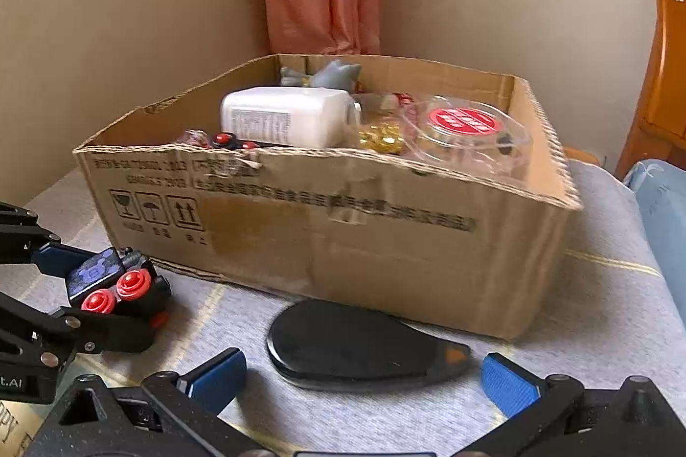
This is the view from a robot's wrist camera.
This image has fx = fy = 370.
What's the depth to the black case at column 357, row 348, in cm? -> 14.7 centimetres.
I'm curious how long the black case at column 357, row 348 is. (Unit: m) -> 0.089 metres.
